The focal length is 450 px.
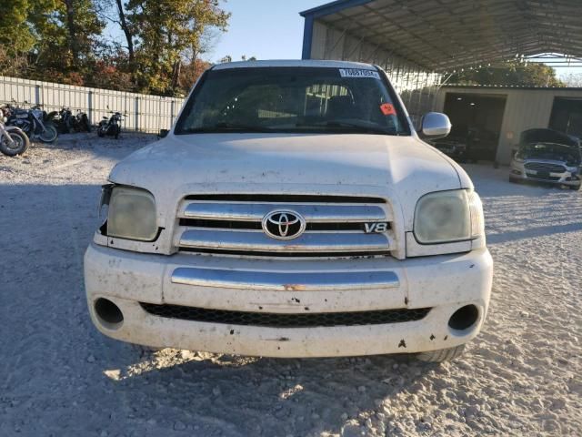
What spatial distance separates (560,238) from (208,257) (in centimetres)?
619

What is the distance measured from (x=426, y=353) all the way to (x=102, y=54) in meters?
29.3

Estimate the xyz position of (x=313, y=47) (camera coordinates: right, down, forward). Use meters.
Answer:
(0.79, -6.06, 15.95)

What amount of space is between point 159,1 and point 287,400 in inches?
1042

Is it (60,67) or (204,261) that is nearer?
(204,261)

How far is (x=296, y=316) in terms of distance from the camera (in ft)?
6.88

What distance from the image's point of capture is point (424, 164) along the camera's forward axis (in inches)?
95.0

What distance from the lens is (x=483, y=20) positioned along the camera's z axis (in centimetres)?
1969

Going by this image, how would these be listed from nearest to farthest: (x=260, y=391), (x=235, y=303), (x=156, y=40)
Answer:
(x=235, y=303)
(x=260, y=391)
(x=156, y=40)

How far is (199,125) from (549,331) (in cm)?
302

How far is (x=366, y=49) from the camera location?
68.1 ft

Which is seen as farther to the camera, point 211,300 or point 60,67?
point 60,67

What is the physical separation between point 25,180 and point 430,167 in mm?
8145

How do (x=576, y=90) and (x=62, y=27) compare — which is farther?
(x=62, y=27)

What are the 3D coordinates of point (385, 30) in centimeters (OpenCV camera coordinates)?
(416, -830, 1984)

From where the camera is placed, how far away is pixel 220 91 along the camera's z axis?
11.9 ft

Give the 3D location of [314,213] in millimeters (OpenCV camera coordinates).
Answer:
(110, -24, 2135)

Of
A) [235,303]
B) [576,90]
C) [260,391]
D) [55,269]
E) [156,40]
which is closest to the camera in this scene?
[235,303]

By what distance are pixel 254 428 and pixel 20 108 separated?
15.9 metres

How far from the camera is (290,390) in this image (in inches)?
97.7

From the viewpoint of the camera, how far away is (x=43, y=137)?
13273 millimetres

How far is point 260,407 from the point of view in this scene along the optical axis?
2.32 meters

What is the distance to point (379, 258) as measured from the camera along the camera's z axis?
2.18 metres
